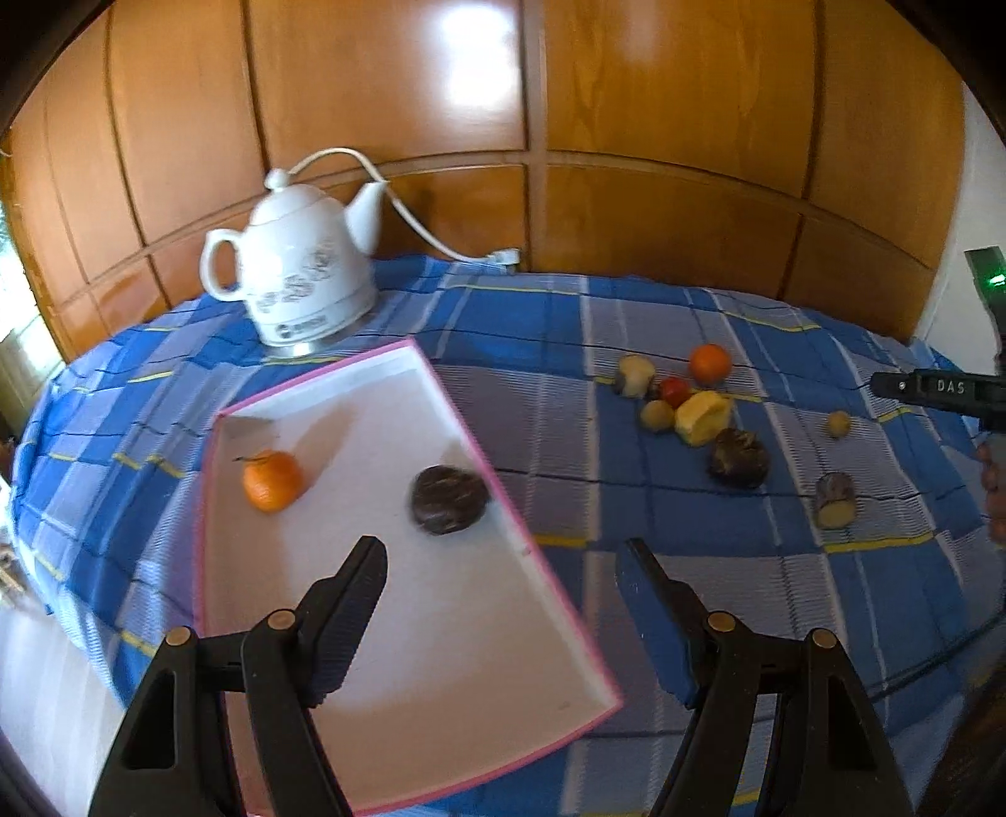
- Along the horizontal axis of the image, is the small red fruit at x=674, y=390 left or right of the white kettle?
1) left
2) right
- 2
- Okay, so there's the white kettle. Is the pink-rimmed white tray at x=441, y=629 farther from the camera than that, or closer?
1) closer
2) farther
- 1
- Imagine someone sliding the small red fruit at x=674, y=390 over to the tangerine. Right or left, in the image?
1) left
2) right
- 1
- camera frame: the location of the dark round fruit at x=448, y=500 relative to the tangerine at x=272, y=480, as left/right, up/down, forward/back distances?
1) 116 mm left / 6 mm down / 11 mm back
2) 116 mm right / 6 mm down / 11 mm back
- 2
